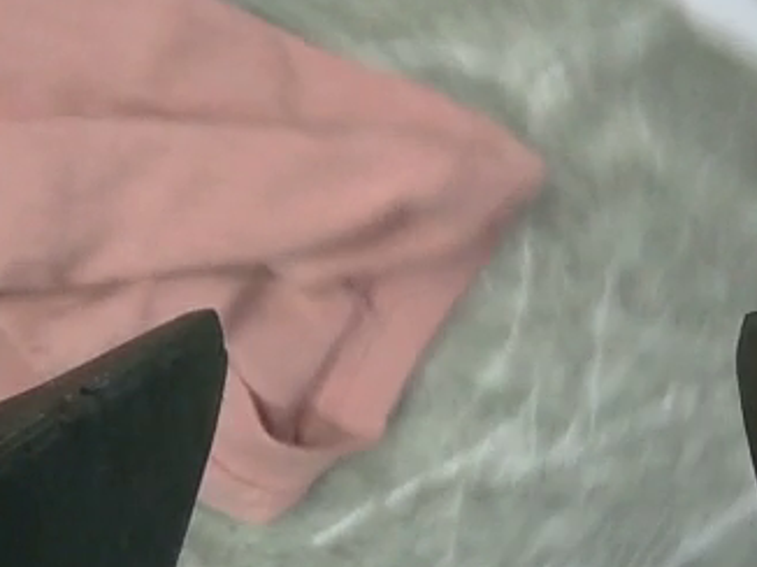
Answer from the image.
If you guide a person sharing the camera's view toward the pink cloth at [29, 147] by clock directions, with 12 straight ahead, is it closer to 9 o'clock or 3 o'clock? 9 o'clock.
Would a small pan to the left move the pink cloth at [29, 147] closer to the edge of the picture? No.
